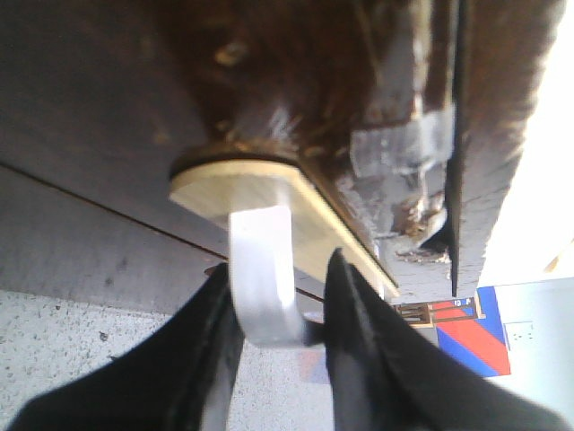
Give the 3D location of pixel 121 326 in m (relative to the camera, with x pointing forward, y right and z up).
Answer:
(0.271, -0.102, -0.080)

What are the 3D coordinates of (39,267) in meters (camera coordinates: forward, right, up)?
(0.155, -0.087, -0.025)

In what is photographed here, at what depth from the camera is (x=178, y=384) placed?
0.07m

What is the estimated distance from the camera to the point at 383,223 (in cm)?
12.8

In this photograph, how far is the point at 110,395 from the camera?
64 mm

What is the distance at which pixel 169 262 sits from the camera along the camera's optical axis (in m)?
0.16

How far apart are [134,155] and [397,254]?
11.7 cm

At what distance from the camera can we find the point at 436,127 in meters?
0.08

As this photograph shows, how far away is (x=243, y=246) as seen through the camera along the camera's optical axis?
0.10 m

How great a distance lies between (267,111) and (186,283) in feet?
0.48

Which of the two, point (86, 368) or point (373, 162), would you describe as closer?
point (373, 162)

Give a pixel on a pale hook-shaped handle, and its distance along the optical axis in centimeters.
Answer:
(262, 268), 9.5 centimeters

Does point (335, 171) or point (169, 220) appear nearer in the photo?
point (335, 171)

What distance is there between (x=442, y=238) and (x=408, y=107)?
0.369 feet

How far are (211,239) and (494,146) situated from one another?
0.273ft

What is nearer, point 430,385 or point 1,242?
point 430,385

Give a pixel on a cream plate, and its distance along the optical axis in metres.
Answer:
(296, 203), 0.097 metres

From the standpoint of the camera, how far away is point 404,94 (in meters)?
0.07

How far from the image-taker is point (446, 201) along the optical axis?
0.13 meters
